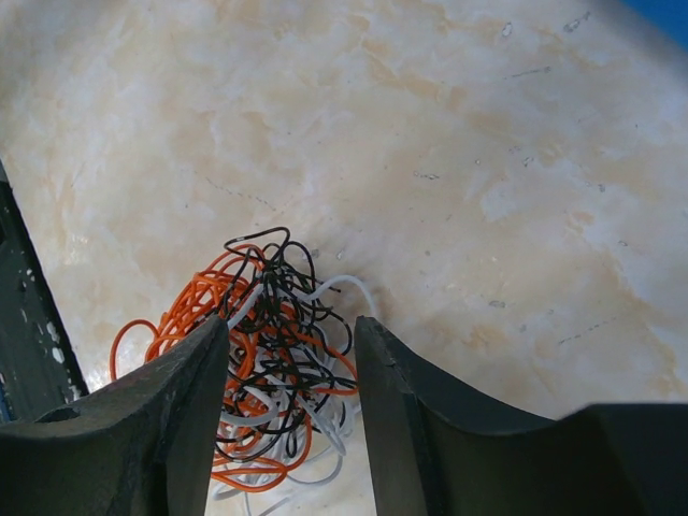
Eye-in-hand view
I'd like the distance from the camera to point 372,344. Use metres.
Around 0.12 m

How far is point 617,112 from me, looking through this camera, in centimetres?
Around 18 cm

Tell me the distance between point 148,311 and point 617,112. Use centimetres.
Around 24 cm

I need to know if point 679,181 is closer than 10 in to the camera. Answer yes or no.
Yes

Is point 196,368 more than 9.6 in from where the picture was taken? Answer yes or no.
No

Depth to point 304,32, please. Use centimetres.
Around 24 cm

